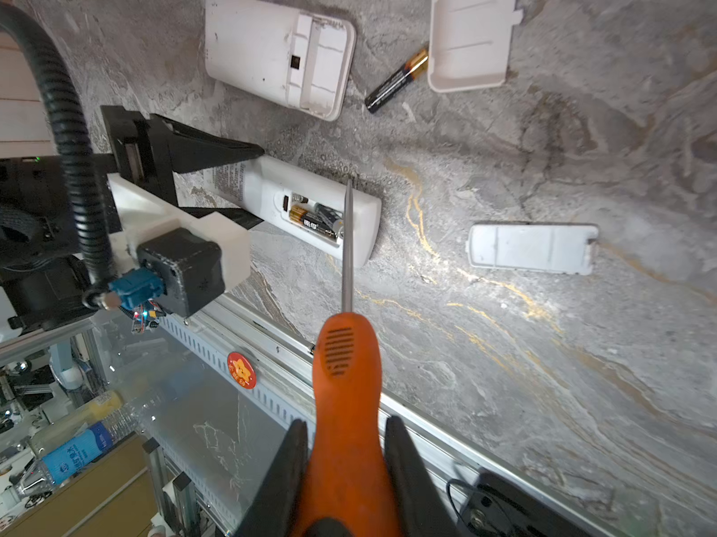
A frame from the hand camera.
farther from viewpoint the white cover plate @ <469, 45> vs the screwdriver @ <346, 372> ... white cover plate
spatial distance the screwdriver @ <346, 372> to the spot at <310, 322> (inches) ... 8
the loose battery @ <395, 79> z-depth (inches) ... 7
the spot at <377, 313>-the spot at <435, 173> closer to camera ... spot at <435, 173>
